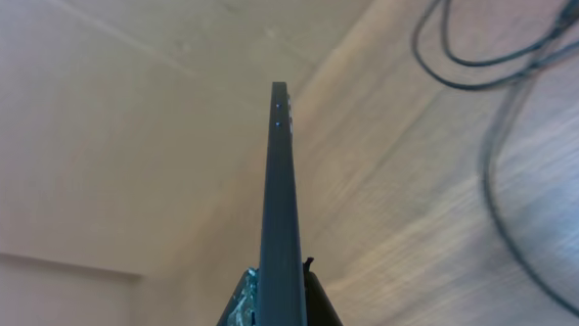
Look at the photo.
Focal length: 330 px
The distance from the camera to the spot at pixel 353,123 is 0.515 m.
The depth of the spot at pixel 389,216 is 0.407 m.
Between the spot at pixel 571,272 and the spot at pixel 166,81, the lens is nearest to the spot at pixel 571,272.
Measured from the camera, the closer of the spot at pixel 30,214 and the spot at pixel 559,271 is the spot at pixel 559,271.
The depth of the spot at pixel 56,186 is 0.698 m.
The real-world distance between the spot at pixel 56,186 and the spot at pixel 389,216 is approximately 0.681 m.
